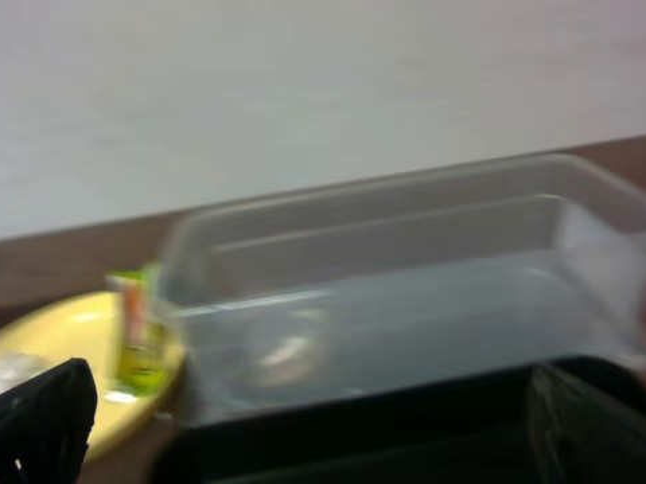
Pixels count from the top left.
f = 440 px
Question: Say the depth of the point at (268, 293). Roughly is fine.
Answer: Roughly 0.39 m from the viewpoint.

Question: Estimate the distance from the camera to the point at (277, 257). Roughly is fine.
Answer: Estimated at 0.37 m.

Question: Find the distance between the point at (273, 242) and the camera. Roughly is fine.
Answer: It's 0.37 m away.

